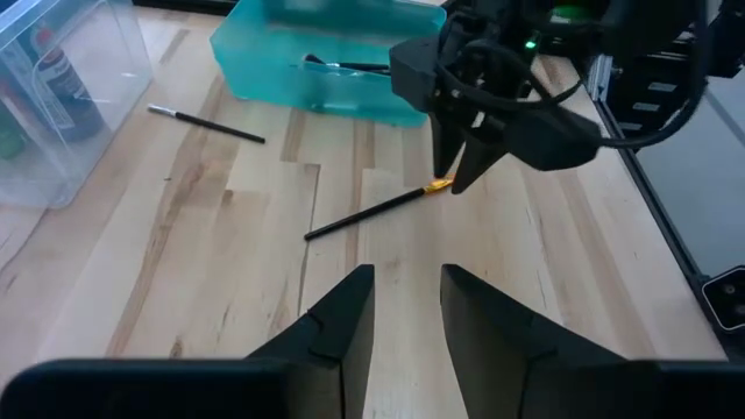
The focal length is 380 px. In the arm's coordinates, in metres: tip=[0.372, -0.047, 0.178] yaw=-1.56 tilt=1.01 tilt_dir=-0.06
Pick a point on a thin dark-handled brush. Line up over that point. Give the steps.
Thin dark-handled brush: pixel (440, 184)
Going straight down, the gripper lands at: (358, 408)
Gap right in the picture: about 0.079 m
Gap up in the picture: about 0.213 m
Picture right, in the arm's axes = (cos(yaw), sin(yaw)) = (cos(-1.56), sin(-1.56)) = (0.011, -1.000)
Picture up, in the arm's axes = (-sin(yaw), cos(yaw)) = (1.000, 0.011)
Move = gap right * picture right + gap up * picture up = 0.079 * (0.011, -1.000) + 0.213 * (1.000, 0.011) = (0.214, -0.077) m
New position = tip + move = (0.372, -0.047) + (0.214, -0.077) = (0.586, -0.124) m
Length of the move = sqrt(0.214^2 + (-0.077)^2) = 0.227 m
Lined up to begin with (within 0.02 m)? 0.227 >= 0.02, so no
